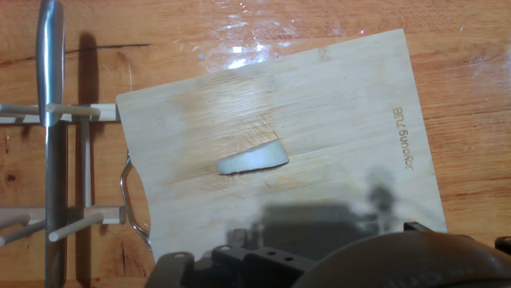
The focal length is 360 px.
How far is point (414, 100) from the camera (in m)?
0.41
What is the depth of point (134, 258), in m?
0.43
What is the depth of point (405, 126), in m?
0.41
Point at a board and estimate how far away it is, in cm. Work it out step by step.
Position in the image: (327, 98)
Edge pixels: (146, 191), (424, 129)
Span in pixels = √((424 - 146)² + (191 - 129)²) = 285 px
Real span ≈ 32.2 cm
Distance from the camera = focal length · real span / span in pixels = 360 · 32.2 / 285 = 40.7 cm
